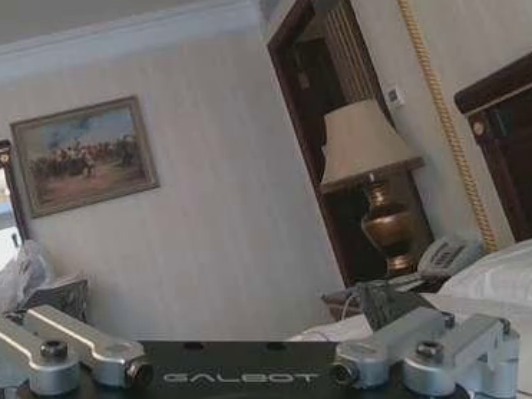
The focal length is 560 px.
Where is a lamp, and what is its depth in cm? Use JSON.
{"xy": [364, 151], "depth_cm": 221.1}
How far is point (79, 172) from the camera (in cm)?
347.9
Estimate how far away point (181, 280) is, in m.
3.43
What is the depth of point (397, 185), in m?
2.46
